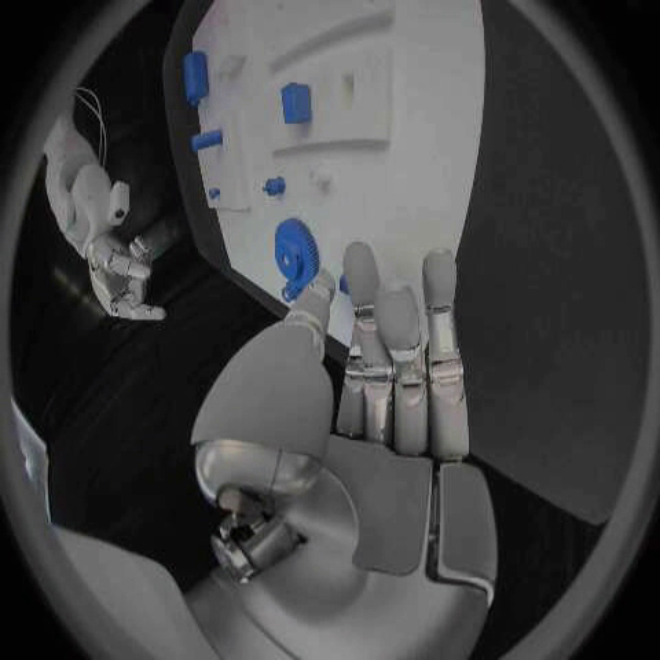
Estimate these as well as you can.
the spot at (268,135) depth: 14.4 cm
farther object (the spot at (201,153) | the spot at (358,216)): the spot at (201,153)
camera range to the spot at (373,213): 13.7 cm
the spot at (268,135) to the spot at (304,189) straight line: 6.3 cm
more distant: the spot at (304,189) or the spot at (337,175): the spot at (304,189)
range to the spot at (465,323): 13.8 cm
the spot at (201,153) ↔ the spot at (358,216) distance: 29.7 cm
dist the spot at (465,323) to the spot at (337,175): 14.7 cm
